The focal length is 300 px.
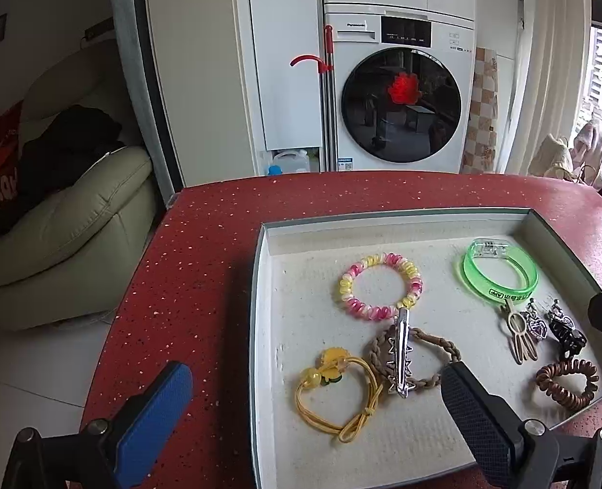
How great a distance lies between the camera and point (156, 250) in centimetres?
31.3

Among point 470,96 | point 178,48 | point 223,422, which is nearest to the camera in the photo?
point 223,422

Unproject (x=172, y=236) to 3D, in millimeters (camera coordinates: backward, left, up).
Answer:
(-331, 151, 12)

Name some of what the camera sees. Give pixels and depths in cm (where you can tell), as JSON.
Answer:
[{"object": "braided brown hair tie", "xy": [415, 358]}, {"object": "red table", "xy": [197, 246], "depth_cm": 31.1}, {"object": "yellow hair tie", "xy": [337, 397]}, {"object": "tray", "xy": [265, 334]}]

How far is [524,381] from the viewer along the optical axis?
15.0 cm

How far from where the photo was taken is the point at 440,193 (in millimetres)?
357

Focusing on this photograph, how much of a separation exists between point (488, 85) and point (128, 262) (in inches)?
60.72

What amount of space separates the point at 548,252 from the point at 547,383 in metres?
0.166

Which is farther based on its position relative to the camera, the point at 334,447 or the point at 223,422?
the point at 223,422

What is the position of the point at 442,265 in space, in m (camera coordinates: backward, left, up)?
(-0.247, -0.127, -0.017)

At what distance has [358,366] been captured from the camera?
181 millimetres

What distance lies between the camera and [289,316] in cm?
22.1

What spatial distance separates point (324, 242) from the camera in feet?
0.896

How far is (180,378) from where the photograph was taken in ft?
0.310

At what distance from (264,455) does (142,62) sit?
1.002 metres

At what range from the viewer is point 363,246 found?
0.910 feet

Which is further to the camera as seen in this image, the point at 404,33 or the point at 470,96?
the point at 470,96

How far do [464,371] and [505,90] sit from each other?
1.567 meters
